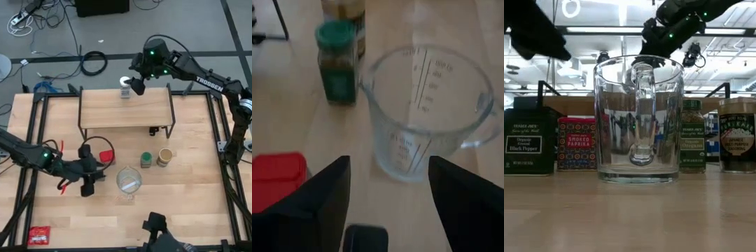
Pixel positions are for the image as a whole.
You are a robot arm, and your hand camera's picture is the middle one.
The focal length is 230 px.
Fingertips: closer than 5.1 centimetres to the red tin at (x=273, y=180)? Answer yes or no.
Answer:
no
